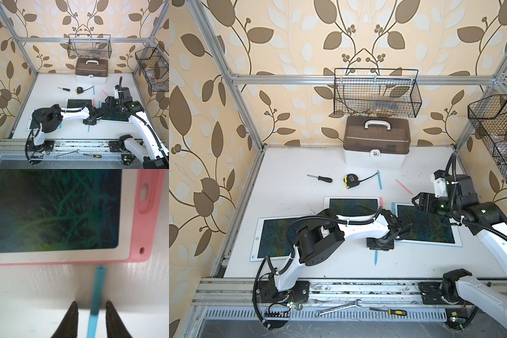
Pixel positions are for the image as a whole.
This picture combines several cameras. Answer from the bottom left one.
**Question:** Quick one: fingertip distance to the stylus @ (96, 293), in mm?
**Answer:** 18 millimeters

